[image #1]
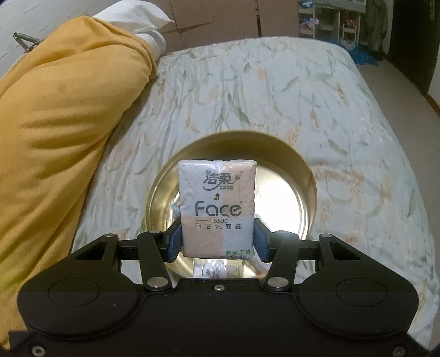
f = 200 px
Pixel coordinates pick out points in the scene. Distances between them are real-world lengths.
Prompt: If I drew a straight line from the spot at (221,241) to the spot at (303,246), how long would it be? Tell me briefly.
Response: The distance is about 5.5 centimeters.

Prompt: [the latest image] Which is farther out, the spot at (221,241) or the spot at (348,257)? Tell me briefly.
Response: It would be the spot at (221,241).

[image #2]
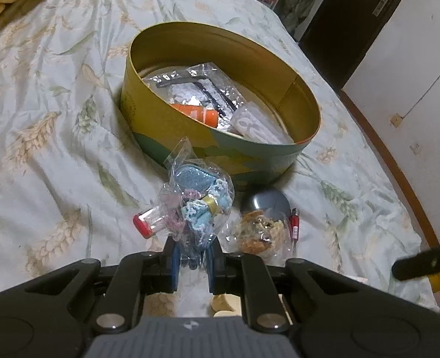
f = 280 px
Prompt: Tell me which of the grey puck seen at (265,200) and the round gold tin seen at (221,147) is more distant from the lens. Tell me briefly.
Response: The farther one is the grey puck.

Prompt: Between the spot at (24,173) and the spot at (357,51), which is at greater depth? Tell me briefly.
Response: The spot at (357,51) lies farther out.

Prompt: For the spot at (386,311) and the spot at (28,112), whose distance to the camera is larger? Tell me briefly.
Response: The spot at (28,112) is deeper.

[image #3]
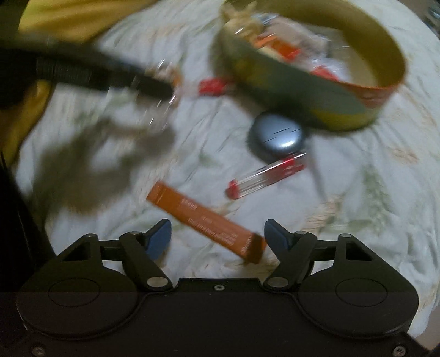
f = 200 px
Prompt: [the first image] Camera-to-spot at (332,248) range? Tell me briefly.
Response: The depth is 8.2 centimeters.

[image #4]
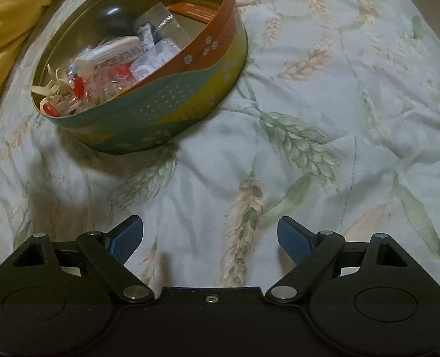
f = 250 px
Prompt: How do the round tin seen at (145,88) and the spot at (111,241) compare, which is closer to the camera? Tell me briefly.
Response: The spot at (111,241) is closer to the camera.

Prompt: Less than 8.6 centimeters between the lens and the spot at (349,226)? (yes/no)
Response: No.

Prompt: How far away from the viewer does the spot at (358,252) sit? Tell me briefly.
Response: Somewhere near 8.4 centimeters.

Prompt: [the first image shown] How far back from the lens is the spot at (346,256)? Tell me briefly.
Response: Its depth is about 7.4 centimeters.

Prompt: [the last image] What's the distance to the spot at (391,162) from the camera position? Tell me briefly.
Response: About 15.8 centimeters from the camera.

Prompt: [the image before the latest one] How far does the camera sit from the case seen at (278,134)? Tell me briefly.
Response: Approximately 16.6 centimeters.

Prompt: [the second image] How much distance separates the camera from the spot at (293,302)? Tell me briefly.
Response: Somewhere near 8.4 centimeters.

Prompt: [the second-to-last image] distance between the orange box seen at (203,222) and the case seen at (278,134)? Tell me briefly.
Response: Looks like 10.0 centimeters.

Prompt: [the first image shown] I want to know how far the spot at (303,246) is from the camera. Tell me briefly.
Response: The camera is 8.8 centimeters from the spot at (303,246).

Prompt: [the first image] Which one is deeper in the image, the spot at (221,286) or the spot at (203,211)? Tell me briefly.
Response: I'd go with the spot at (203,211).

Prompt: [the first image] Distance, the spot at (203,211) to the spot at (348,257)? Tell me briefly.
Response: About 8.7 centimeters apart.

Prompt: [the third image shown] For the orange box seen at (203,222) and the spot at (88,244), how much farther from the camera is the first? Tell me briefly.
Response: The orange box seen at (203,222) is 8.1 centimeters farther back.

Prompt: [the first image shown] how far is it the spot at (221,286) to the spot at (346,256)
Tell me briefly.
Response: It's about 6.0 centimeters.

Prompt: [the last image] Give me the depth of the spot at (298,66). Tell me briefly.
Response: Looks like 20.1 centimeters.

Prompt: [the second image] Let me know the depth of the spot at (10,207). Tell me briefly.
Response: Close to 18.5 centimeters.

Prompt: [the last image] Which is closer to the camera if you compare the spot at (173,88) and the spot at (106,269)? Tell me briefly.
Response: Closer: the spot at (106,269)

